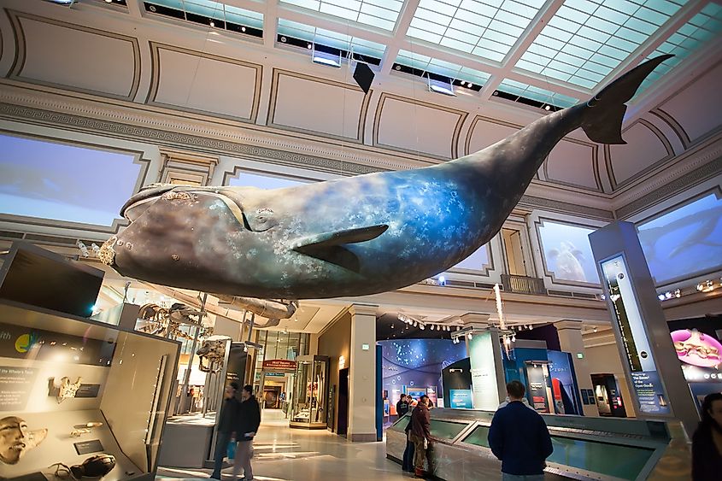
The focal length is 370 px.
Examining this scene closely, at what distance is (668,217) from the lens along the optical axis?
1351 cm

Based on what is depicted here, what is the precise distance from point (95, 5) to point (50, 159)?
4538mm

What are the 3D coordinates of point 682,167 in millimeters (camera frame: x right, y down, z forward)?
(11404, -2578, 13266)

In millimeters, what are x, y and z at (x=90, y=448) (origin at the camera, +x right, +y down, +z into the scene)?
(-2227, 1707, 3072)

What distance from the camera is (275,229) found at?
35.0 inches

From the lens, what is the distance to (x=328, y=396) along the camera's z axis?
14297 millimetres

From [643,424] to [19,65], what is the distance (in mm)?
16331

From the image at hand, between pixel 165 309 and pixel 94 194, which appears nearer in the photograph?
pixel 165 309

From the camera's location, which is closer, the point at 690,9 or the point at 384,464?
the point at 384,464

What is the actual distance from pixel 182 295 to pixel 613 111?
22.0 ft

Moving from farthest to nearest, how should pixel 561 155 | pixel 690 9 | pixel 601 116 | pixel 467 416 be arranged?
pixel 561 155 > pixel 690 9 > pixel 467 416 > pixel 601 116

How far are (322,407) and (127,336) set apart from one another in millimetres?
12441

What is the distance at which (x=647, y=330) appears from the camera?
16.8 feet

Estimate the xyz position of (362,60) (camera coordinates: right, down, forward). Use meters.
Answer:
(0.06, -5.83, 12.08)

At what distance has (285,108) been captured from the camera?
12945 millimetres

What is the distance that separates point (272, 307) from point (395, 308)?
310 inches

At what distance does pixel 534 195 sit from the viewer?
15.3m

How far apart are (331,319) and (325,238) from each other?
48.4ft

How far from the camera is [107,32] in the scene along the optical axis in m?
11.0

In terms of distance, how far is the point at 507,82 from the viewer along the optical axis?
42.5ft

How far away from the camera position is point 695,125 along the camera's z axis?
12.8 metres

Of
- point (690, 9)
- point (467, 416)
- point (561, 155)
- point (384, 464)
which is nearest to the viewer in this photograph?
point (467, 416)
